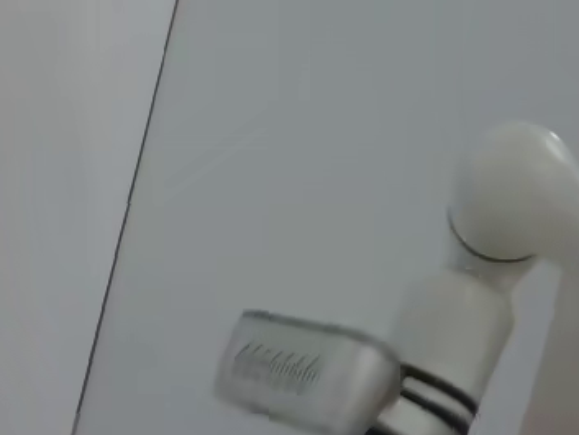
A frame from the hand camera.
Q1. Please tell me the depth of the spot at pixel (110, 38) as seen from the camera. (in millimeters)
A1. ~835 millimeters.

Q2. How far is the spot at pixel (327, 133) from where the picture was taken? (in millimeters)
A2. ~919 millimeters.

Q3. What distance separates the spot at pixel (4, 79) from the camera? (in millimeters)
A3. ~691 millimeters.

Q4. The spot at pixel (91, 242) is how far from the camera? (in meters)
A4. ~0.883 meters.

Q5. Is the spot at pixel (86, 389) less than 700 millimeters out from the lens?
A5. No.

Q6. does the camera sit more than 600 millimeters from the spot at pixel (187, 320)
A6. Yes.

